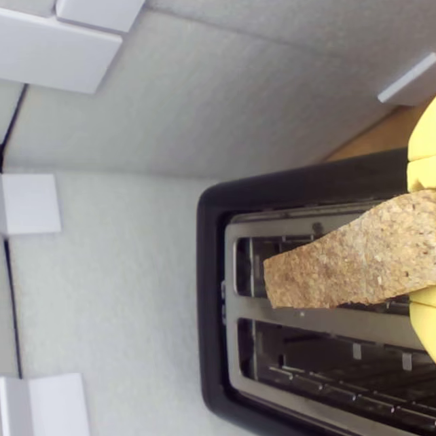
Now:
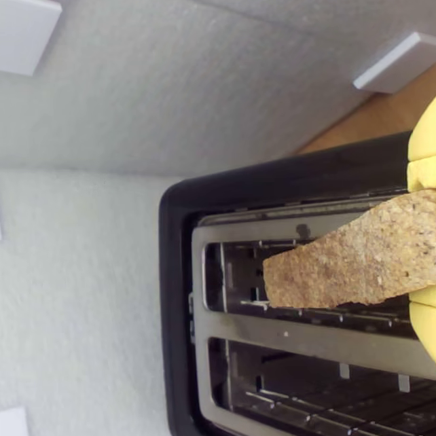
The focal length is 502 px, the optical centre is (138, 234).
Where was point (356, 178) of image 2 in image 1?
[362, 185]
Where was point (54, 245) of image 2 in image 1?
[105, 237]
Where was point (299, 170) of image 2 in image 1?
[317, 178]
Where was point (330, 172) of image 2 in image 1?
[342, 180]
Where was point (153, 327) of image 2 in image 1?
[190, 311]
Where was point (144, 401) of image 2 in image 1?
[181, 375]
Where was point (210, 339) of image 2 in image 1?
[239, 320]
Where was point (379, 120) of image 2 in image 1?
[403, 130]
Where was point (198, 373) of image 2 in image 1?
[228, 349]
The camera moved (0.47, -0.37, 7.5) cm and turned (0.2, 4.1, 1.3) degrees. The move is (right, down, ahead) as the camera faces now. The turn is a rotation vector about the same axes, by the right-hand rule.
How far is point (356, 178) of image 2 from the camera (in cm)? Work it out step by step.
Same point in image 1: (362, 185)
Lens distortion: small
With the camera's turn undone = (362, 185) rotated by (-0.2, -4.1, -1.3) degrees = (319, 184)
Shift in x = 319 - 356 = -37 px
Pixels from centre = 319 - 138 = 181 px
Depth = (focal length * move right - pixels from centre * move ahead) / shift = (502 * 0.47 - 181 * 7.5) / (-37) = (235.94 - 1357.5) / (-37) = -1121.56 / (-37) = 30.3 cm
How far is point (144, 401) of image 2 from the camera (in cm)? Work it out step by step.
Same point in image 1: (181, 375)
Lens distortion: small
With the camera's turn undone = (181, 375) rotated by (-0.2, -4.1, -1.3) degrees = (148, 376)
Shift in y = 376 - 401 = -25 px
Pixels from centre = 376 - 234 = 142 px
Depth = (focal length * move down - pixels from centre * move ahead) / shift = (502 * (-0.37) - 142 * 7.5) / (-25) = (-185.74 - 1065) / (-25) = -1250.74 / (-25) = 50.0 cm
